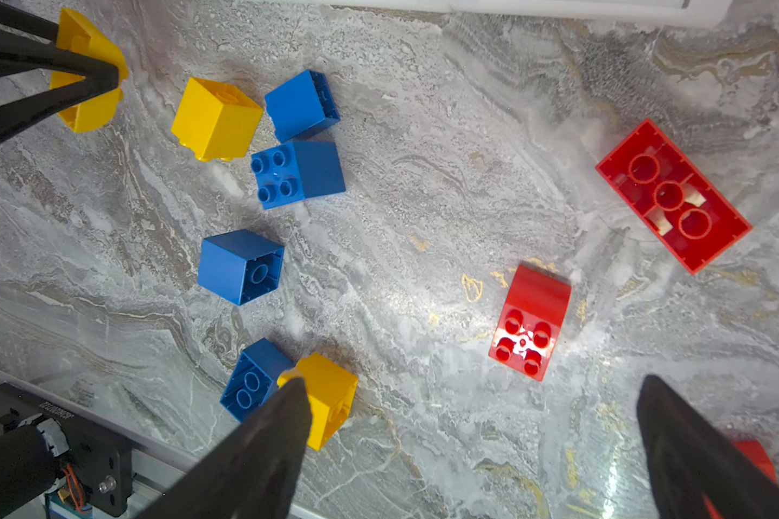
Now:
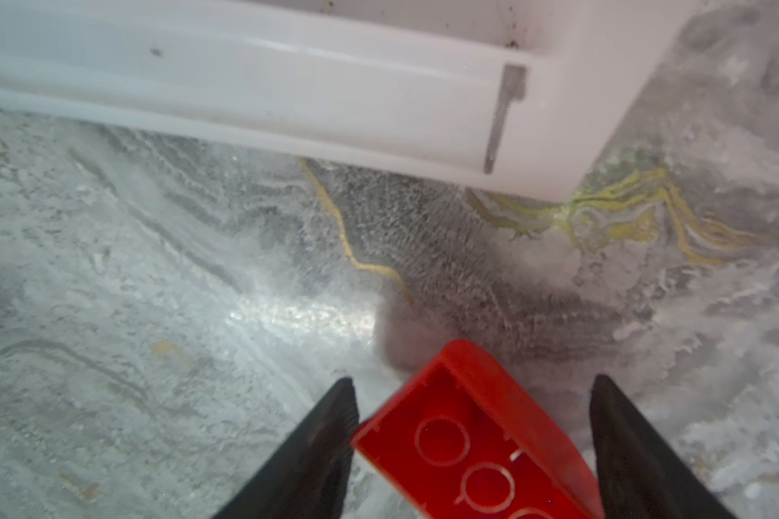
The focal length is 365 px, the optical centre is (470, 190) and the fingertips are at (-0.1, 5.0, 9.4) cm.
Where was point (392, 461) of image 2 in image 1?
[616, 179]
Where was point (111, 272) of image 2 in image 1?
[454, 115]
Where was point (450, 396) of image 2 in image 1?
[650, 143]
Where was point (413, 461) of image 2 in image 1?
[627, 180]
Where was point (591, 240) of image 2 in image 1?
[728, 78]
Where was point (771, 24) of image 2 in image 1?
out of view
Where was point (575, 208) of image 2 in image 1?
[718, 59]
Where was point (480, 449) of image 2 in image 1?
[665, 174]
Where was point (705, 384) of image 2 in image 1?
out of view
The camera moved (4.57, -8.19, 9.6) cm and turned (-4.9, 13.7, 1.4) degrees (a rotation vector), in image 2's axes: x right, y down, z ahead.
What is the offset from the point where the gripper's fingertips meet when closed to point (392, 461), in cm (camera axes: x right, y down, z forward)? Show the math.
Match in image 1: (616, 179)
Lens distortion: small
Corrected for the turn = (616, 179) rotated by (4.9, -13.7, -1.4) degrees = (522, 147)
Disparity in y = 147 − 461 = -314 px
Pixels from centre = 147 − 190 = -43 px
Depth = (focal length × move down − pixels from centre × move ahead) / disparity = (365 × (-8.19) − (-43) × 9.6) / (-314) = (-2989.35 − (-412.8)) / (-314) = -2576.55 / (-314) = 8.2 cm
Right of the camera ≈ -1.8 cm
Down from the camera ≈ 5.7 cm
Offset = (right, down, depth) − fingertips = (-1.8, 5.7, 8.2) − (-0.1, 5.0, 9.4) = (-1.7, 0.7, -1.2) cm
If I closed now, would that point be between the fingertips? yes
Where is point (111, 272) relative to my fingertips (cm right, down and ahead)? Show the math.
Match in image 1: (454, 115)
Lens distortion: small
Corrected for the turn = (454, 115) rotated by (4.9, -13.7, -1.4) degrees = (360, 79)
Disparity in x = 360 − 111 = 249 px
Pixels from centre = 360 − 470 = -110 px
Depth = (focal length × move right − pixels from centre × move ahead) / disparity = (365 × 4.57 − (-110) × 9.6) / 249 = (1668.05 − (-1056)) / 249 = 2724.05 / 249 = 10.9 cm
Right of the camera ≈ -10.8 cm
Down from the camera ≈ 2.3 cm
Offset = (right, down, depth) − fingertips = (-10.8, 2.3, 10.9) − (-0.1, 5.0, 9.4) = (-10.7, -2.7, 1.5) cm
If I closed now, would that point be between the fingertips? no
